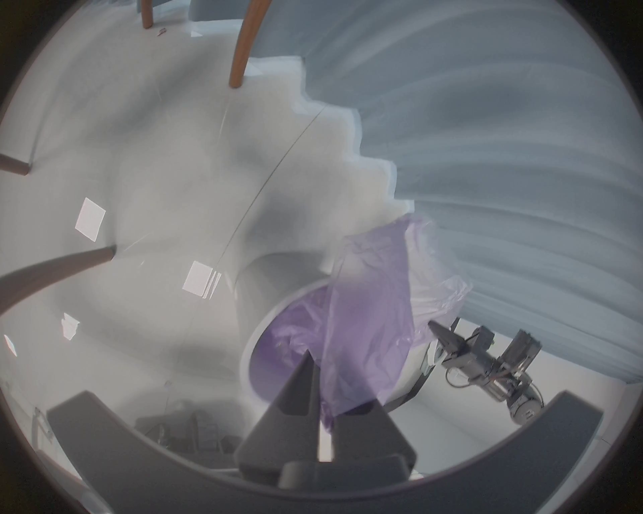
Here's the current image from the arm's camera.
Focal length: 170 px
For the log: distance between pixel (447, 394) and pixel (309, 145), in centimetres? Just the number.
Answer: 245.2
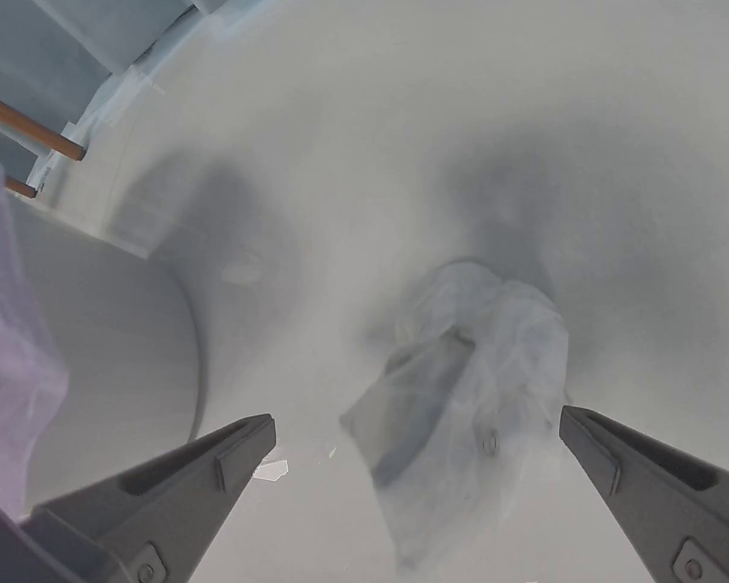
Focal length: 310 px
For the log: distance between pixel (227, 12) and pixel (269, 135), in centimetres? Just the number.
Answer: 29.3
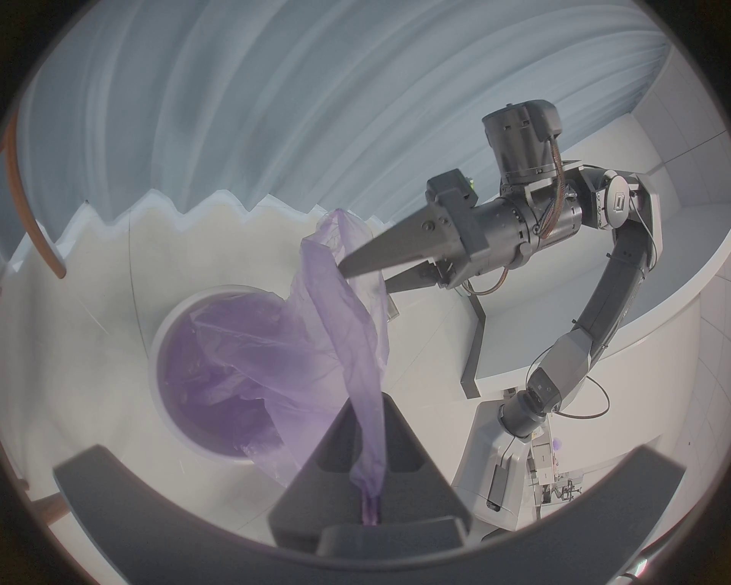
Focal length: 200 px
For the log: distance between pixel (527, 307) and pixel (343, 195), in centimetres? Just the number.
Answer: 183.8
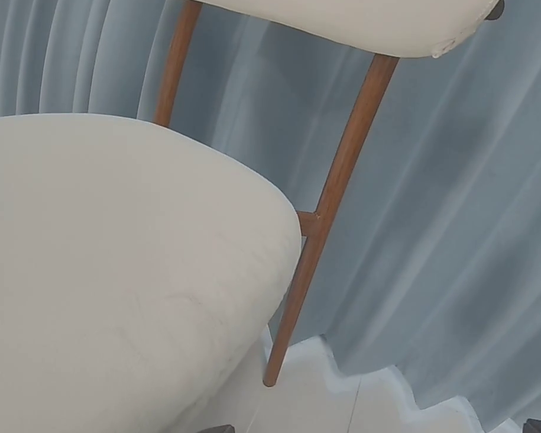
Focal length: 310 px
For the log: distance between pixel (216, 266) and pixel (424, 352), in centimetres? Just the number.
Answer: 59.8
